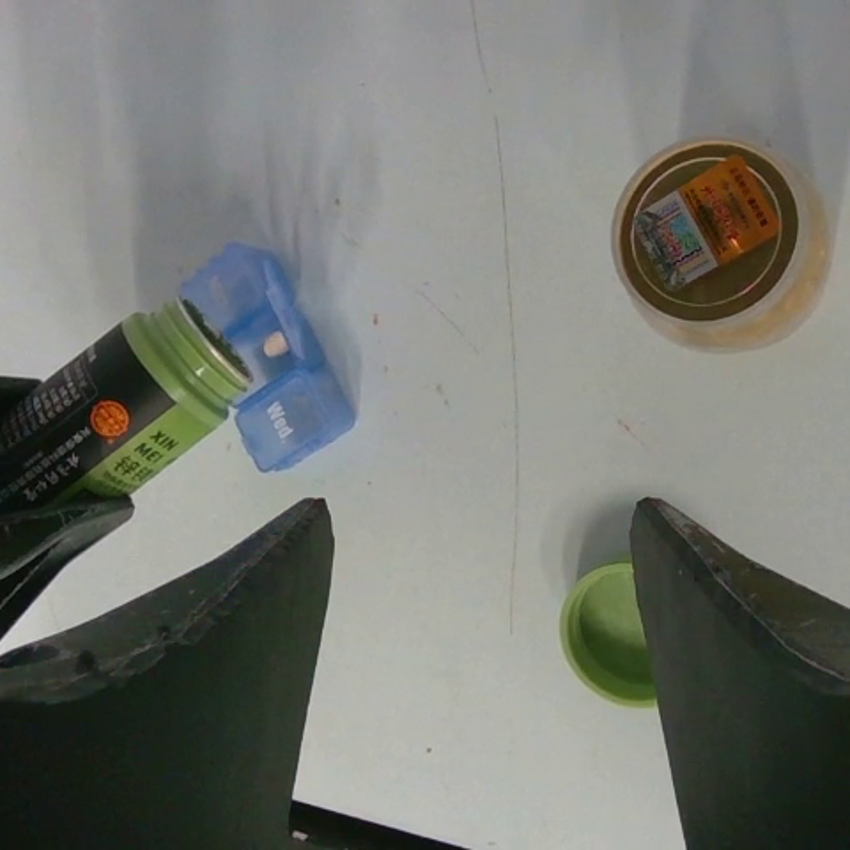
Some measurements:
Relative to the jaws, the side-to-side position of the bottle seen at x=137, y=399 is 0.114m to the left.
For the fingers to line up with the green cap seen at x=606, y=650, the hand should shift 0.044m to the right.
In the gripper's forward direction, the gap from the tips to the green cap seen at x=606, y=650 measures 0.028m.
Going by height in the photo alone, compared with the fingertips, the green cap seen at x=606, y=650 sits lower.
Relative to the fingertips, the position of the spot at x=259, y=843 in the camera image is lower.
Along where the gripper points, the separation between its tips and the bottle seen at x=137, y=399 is 0.085m.
